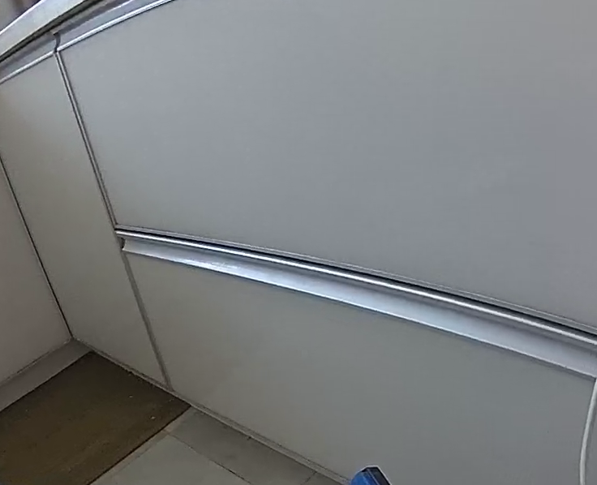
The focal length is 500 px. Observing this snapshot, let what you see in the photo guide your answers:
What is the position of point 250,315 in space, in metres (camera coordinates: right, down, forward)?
(-0.060, 0.091, 0.616)

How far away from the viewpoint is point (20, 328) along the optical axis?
978 millimetres

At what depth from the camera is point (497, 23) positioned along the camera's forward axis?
30.4 centimetres

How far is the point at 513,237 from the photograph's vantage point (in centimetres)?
36.5

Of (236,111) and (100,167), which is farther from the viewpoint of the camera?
(100,167)

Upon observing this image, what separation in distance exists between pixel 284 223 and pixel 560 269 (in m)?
0.276

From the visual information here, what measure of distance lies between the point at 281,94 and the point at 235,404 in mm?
483

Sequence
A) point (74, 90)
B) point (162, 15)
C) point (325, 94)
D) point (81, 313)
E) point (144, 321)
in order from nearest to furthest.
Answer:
point (325, 94) → point (162, 15) → point (74, 90) → point (144, 321) → point (81, 313)

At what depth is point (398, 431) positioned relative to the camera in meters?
0.527

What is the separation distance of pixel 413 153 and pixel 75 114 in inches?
19.85

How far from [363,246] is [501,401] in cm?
19.1

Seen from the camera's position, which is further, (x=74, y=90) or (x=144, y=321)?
(x=144, y=321)

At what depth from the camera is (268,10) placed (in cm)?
41.1

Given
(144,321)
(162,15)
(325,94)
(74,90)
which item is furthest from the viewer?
(144,321)

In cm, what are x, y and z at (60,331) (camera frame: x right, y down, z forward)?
(-55.4, 19.8, 106.4)

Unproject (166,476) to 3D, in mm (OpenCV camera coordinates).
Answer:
(-219, 402, 774)

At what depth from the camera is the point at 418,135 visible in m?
0.383

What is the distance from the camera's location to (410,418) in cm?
51.0

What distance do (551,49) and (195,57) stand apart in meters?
0.340

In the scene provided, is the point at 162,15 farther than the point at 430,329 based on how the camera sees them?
Yes

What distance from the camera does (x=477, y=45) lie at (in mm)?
321

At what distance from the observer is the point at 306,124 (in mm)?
445

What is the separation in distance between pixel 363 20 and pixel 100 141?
43.8 centimetres
